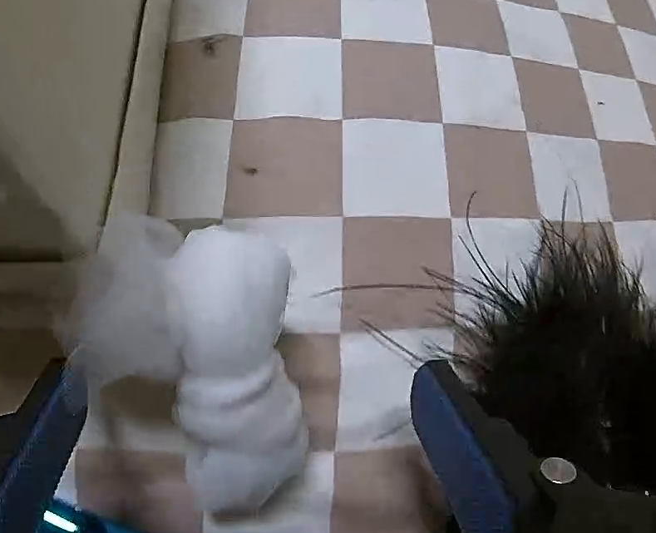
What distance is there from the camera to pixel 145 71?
5.71 inches

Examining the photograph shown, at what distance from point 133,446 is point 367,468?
0.236 ft

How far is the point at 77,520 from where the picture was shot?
12.7cm

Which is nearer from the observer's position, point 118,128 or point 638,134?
point 118,128

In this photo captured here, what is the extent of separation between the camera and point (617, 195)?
197 mm

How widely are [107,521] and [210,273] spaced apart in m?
0.09

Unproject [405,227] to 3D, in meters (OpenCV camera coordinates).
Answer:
(0.027, -0.013, 0.175)

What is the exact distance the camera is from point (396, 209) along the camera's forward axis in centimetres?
17.7

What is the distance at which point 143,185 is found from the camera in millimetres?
150

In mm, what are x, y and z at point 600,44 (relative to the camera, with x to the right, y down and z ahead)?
(146, -109, 221)

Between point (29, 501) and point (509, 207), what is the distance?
0.18 metres

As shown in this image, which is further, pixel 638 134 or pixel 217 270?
pixel 638 134

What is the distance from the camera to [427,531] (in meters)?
0.15

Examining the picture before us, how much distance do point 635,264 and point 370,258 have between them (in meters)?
0.12

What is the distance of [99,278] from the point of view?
0.11 m

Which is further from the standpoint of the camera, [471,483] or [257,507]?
[257,507]

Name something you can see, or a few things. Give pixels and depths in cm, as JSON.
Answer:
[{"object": "white cotton wad", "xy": [230, 367], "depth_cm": 11.8}]

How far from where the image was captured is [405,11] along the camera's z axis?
7.98 inches
